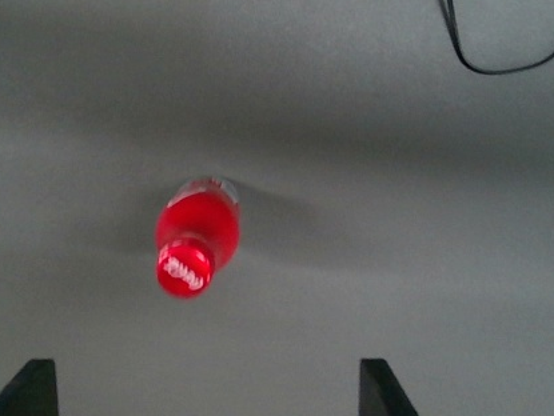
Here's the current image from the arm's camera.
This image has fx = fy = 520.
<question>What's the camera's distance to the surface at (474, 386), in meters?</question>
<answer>About 0.47 m from the camera.</answer>
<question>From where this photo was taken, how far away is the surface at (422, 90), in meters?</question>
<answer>0.42 m or so.</answer>
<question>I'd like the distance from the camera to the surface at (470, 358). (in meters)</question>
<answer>It's about 0.46 m away.</answer>
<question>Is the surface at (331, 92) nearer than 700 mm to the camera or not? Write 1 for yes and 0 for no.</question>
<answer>1</answer>
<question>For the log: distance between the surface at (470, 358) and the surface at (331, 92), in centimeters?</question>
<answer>Roughly 26 cm.</answer>
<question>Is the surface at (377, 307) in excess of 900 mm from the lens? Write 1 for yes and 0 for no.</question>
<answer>0</answer>
